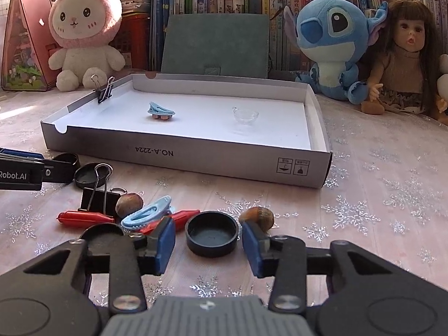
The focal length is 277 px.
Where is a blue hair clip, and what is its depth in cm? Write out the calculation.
Position in the image: (147, 214)
Edges: (123, 228), (171, 202)
Apparent span = sqrt((171 - 123)**2 + (228 - 202)**2) = 55 px
True span ~ 3.7 cm
Depth = focal length * true span / apparent span = 277 * 3.7 / 55 = 18.6 cm
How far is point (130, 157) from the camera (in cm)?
25.5
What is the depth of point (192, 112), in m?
0.370
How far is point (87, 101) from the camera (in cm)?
35.3
